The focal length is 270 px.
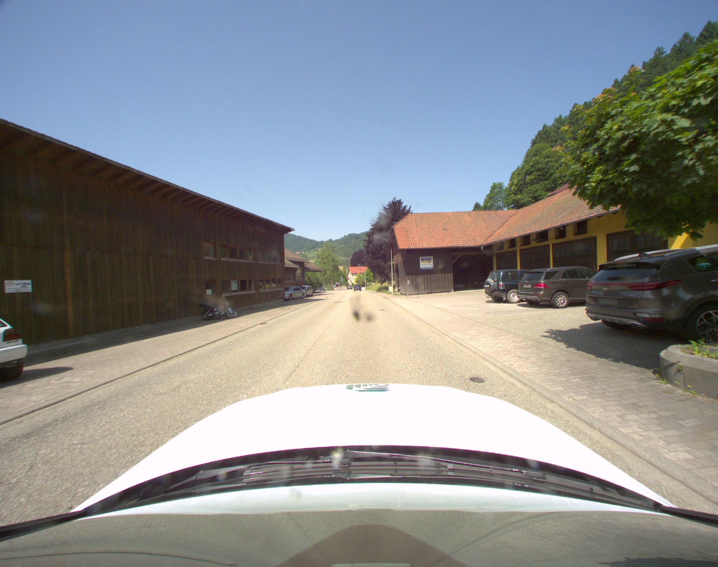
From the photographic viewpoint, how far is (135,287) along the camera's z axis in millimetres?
12462

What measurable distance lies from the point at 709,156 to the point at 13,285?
52.2ft

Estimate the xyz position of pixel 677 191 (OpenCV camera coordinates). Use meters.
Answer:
(3.40, -0.97, 2.91)

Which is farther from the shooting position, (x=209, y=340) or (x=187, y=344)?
(x=209, y=340)

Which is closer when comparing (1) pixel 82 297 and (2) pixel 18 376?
(2) pixel 18 376

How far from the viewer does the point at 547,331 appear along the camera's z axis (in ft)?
21.8

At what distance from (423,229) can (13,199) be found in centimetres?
2614

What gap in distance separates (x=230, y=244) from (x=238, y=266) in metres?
1.73

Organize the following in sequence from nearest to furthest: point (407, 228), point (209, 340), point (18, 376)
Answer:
point (18, 376), point (209, 340), point (407, 228)

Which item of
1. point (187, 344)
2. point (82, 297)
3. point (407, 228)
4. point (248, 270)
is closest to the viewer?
point (187, 344)

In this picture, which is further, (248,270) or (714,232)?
(248,270)

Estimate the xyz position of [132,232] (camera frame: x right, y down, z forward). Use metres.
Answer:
(-10.63, -2.26, 12.36)

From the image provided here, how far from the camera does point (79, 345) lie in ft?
32.6

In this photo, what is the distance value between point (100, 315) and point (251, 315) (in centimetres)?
622

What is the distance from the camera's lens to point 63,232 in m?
9.90

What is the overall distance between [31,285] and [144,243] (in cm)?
430

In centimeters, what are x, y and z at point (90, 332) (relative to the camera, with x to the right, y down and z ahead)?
(-1086, 196, 1066)

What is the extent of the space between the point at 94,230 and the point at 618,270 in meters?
17.0

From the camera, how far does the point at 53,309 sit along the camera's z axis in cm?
962

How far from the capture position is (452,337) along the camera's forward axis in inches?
287

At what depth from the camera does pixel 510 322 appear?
27.0 ft

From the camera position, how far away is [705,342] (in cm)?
356

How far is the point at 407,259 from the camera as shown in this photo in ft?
87.9
